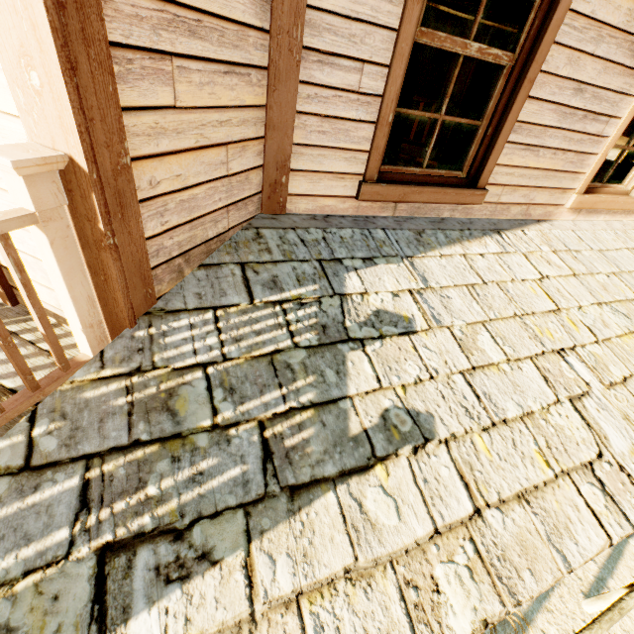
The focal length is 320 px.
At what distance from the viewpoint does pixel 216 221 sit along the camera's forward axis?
183 centimetres

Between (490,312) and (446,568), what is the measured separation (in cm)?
160

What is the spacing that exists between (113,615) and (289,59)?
2.47 meters

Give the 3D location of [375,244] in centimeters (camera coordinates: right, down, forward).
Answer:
(44, -55, 237)

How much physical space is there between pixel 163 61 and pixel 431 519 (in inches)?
82.7

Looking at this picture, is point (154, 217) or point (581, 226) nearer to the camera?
point (154, 217)

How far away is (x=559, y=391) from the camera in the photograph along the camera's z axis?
195 centimetres

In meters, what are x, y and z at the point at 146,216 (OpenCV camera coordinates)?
(-0.74, -0.44, 1.38)

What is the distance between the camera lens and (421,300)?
6.98 ft

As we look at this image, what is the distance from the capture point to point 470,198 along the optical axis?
279 centimetres

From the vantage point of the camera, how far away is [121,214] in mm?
1236

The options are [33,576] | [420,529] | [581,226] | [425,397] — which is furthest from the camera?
[581,226]

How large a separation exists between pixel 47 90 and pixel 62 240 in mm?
470

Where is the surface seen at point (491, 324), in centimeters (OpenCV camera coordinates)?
(119, 5, 217)

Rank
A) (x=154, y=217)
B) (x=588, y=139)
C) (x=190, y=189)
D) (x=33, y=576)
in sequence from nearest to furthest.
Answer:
1. (x=33, y=576)
2. (x=154, y=217)
3. (x=190, y=189)
4. (x=588, y=139)

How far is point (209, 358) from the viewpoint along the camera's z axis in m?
1.50

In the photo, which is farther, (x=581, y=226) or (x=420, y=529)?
(x=581, y=226)

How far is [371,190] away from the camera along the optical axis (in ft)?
7.84

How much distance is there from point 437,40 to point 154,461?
2826 mm

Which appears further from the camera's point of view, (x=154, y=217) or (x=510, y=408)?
(x=510, y=408)

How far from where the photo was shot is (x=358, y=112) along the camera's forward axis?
6.76 feet

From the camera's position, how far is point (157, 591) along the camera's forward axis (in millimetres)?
998

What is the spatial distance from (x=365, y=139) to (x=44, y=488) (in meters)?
2.47
